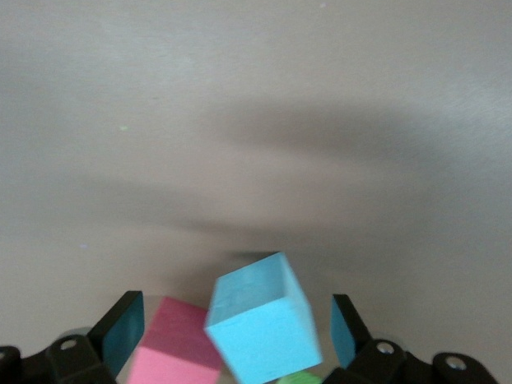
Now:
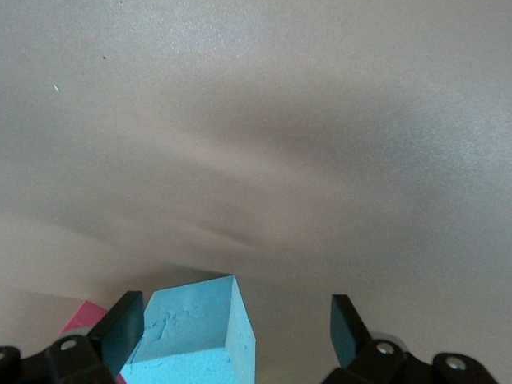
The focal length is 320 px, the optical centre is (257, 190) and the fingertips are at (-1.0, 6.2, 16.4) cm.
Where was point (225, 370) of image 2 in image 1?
[291, 315]
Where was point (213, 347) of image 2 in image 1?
[277, 298]
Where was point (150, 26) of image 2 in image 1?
[185, 68]
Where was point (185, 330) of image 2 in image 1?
[251, 295]
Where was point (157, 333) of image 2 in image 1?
[229, 302]
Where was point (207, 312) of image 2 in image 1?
[266, 279]
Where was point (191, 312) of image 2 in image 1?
[253, 282]
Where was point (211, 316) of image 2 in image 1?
[269, 282]
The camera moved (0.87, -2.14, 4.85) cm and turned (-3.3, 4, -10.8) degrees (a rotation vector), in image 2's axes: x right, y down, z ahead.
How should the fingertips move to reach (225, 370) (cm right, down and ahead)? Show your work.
Match in image 1: (291, 315)
Lens distortion: small
Corrected for the turn = (291, 315) rotated by (3.3, -4, 10.8) degrees = (246, 296)
Parallax in y = 296 - 370 = -74 px
Pixels from centre = 296 - 190 = 106 px
Depth = (focal length * move down - pixels from centre * move ahead) / parallax = (320 * (-2.14) - 106 * 4.85) / (-74) = (-684.8 - 514.1) / (-74) = -1198.9 / (-74) = 16.2 cm
Right of the camera = (x - centre x) * depth / focal length = (225 - 257) * 16.2 / 320 = -1.6 cm
Down from the camera = (y - centre y) * depth / focal length = (370 - 190) * 16.2 / 320 = 9.1 cm
Offset = (right, down, depth) - fingertips = (-1.6, 9.1, 16.2) - (-1.0, 6.2, 16.4) = (-0.6, 2.9, -0.2) cm
Is that point where the fingertips would close? no
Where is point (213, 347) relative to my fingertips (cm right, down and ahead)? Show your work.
Match in image 1: (277, 298)
Lens distortion: small
Corrected for the turn = (277, 298) rotated by (3.3, -4, 10.8) degrees = (236, 278)
Parallax in y = 278 - 347 = -69 px
Pixels from centre = 278 - 190 = 88 px
Depth = (focal length * move down - pixels from centre * move ahead) / parallax = (320 * (-2.14) - 88 * 4.85) / (-69) = (-684.8 - 426.8) / (-69) = -1111.6 / (-69) = 16.1 cm
Right of the camera = (x - centre x) * depth / focal length = (213 - 257) * 16.1 / 320 = -2.2 cm
Down from the camera = (y - centre y) * depth / focal length = (347 - 190) * 16.1 / 320 = 7.9 cm
Offset = (right, down, depth) - fingertips = (-2.2, 7.9, 16.1) - (-1.0, 6.2, 16.4) = (-1.2, 1.7, -0.3) cm
Is that point where the fingertips would close? maybe
